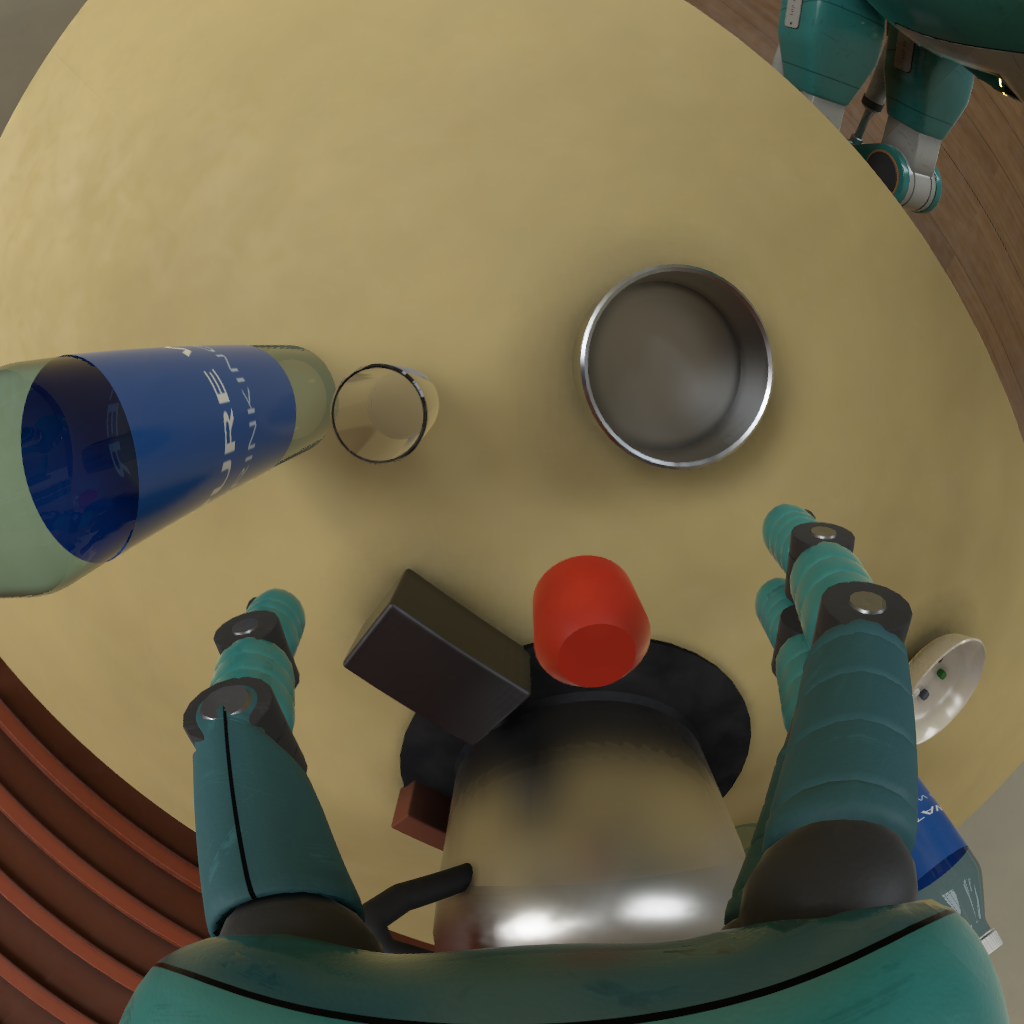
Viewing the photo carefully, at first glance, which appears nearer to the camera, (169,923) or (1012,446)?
(1012,446)

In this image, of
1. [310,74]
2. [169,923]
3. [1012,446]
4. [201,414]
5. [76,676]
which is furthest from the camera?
[169,923]

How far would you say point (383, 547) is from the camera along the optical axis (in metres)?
0.290

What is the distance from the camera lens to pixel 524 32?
18.4 cm

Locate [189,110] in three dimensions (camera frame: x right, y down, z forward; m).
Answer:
(-0.225, -0.280, 0.192)

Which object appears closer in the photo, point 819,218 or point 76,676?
point 819,218

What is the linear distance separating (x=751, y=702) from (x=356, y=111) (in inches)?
19.76

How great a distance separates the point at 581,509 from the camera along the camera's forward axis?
280 mm

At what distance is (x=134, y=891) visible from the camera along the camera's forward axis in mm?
402

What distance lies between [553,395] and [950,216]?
4.993ft

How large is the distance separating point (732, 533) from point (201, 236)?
1.300ft

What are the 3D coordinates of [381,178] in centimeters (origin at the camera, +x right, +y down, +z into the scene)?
(-7.5, -19.1, 21.9)

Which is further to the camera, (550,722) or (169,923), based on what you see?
(169,923)

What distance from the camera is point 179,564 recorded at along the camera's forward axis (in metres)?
0.298

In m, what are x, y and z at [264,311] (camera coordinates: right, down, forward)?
(-0.149, -0.121, 0.243)

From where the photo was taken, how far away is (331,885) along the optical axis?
1.73 inches

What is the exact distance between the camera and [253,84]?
0.623 ft

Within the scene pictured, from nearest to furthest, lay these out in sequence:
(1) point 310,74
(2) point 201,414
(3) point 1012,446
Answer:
(2) point 201,414
(1) point 310,74
(3) point 1012,446

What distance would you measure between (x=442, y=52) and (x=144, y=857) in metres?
1.047

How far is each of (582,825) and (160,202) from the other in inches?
18.41

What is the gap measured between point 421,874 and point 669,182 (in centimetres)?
65.3

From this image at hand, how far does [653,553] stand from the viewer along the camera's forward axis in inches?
11.36

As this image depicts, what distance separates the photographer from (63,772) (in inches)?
17.20
